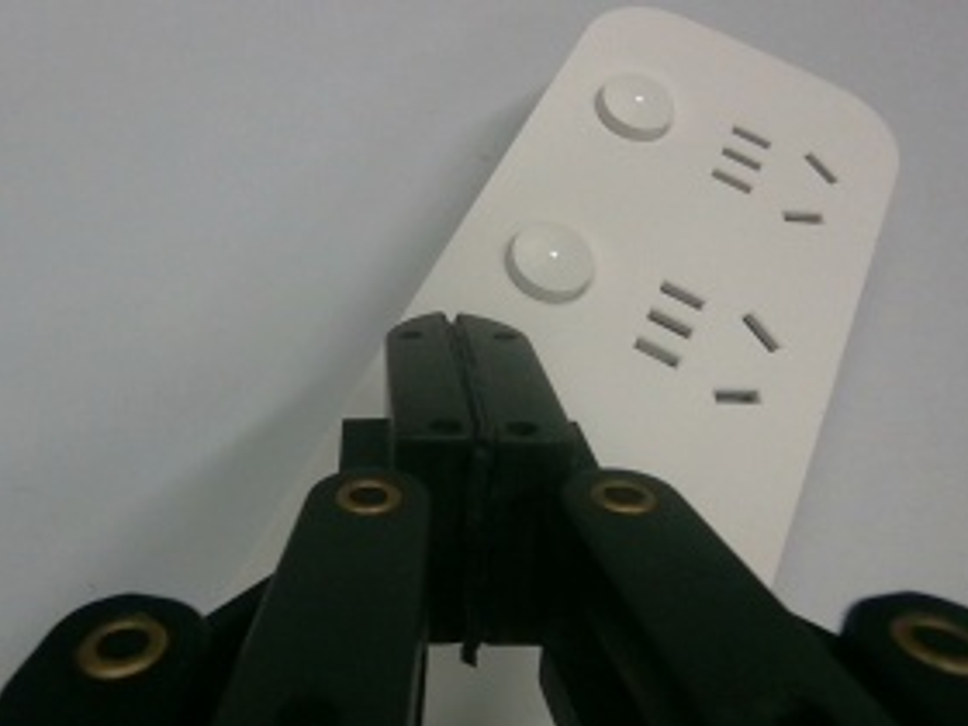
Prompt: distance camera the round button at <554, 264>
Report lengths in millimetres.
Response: I'd say 123 mm.

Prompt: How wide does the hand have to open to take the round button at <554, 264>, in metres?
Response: Around 0.015 m, I'd say.

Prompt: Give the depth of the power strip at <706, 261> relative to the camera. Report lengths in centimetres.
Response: Its depth is about 12.8 cm.

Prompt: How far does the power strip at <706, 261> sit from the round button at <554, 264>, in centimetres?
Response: It comes to 2.8 cm.

